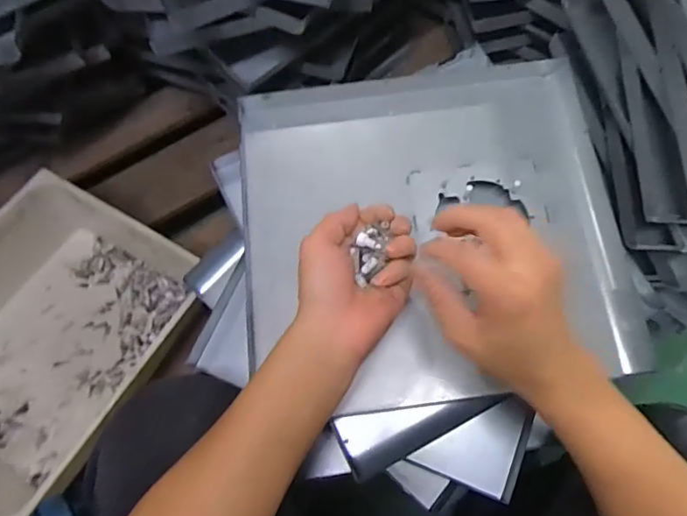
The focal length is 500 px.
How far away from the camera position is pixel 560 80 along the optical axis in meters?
0.508

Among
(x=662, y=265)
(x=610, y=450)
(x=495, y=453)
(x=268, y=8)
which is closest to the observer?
(x=610, y=450)

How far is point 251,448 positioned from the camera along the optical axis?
35.0 cm

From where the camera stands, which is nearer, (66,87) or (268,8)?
(268,8)

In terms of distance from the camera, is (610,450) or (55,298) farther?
(55,298)

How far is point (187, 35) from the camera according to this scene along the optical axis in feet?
2.004

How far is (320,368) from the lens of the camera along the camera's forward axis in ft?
1.181

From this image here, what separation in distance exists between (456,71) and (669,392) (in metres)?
0.633

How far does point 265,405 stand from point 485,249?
184 mm

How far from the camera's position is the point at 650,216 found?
18.01 inches

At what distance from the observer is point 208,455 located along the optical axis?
360mm

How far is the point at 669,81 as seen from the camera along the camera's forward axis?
44.3 cm

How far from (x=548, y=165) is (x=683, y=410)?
25.1cm

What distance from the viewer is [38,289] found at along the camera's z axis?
30.04 inches

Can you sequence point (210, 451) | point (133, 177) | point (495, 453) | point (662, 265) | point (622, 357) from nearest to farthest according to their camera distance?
point (210, 451)
point (622, 357)
point (495, 453)
point (662, 265)
point (133, 177)

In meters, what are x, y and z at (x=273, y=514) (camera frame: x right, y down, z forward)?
(-0.049, 0.183, 0.366)

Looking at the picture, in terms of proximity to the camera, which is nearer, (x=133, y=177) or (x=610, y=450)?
(x=610, y=450)

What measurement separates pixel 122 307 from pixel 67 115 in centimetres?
29.5

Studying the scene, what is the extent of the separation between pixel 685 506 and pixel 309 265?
29.5 centimetres

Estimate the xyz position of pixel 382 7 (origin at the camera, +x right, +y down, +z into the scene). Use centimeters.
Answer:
(5.7, -35.5, 70.5)

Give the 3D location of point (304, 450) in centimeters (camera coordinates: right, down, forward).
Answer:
(-2.7, 13.8, 36.6)

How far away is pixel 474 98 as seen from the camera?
0.519 m

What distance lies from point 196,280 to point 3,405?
36.0cm
